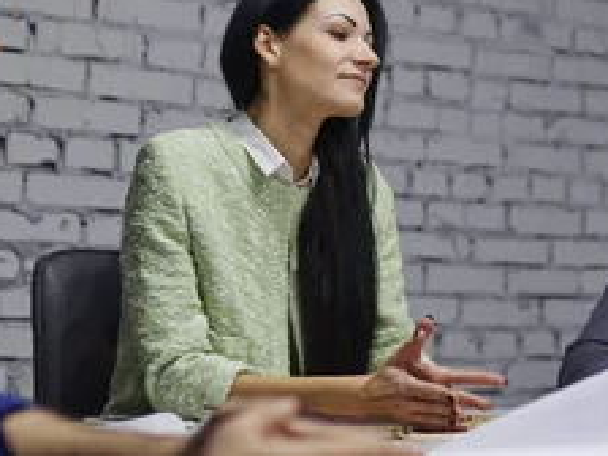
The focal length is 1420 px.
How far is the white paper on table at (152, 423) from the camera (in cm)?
172.0
